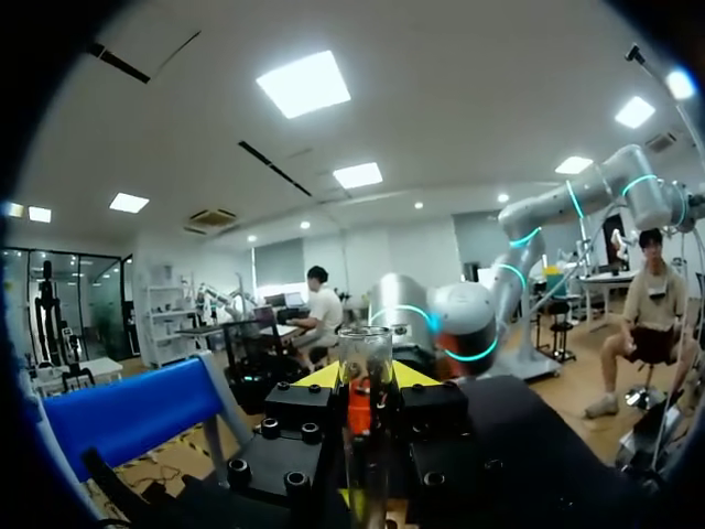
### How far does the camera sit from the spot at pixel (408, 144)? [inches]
95.0

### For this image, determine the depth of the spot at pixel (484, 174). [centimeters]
325.9

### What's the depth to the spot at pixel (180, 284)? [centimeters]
361.6

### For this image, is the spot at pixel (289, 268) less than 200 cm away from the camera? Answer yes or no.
No

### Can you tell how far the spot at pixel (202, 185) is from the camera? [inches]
92.6

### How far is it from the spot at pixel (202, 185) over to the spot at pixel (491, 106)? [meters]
3.496

